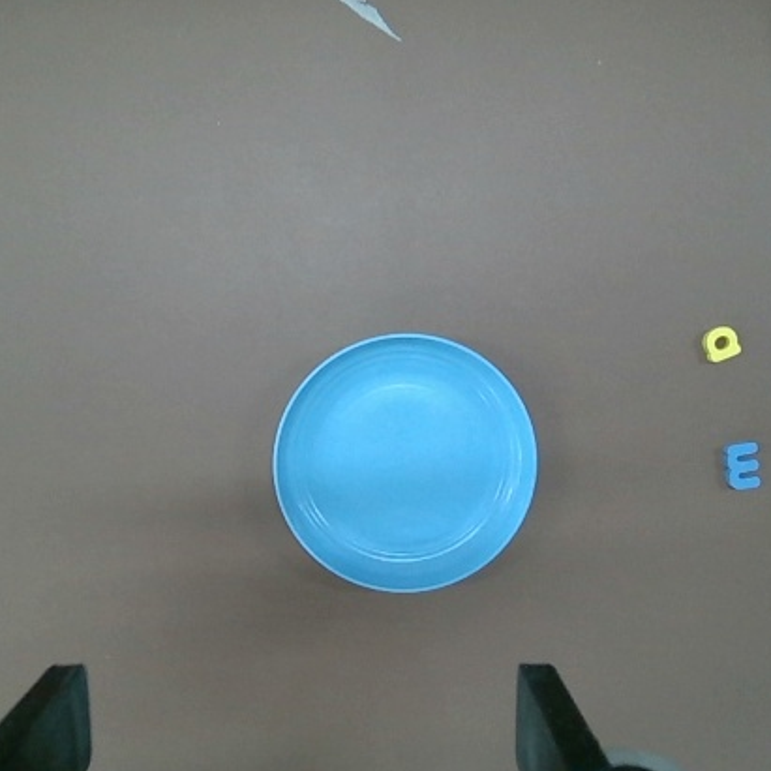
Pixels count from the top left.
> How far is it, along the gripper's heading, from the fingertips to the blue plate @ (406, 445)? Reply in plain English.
In the pointing direction, the distance still to close between the jaws and the blue plate @ (406, 445) is 0.396 meters.
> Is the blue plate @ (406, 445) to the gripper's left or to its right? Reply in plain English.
Relative to the gripper, the blue plate @ (406, 445) is on the right.
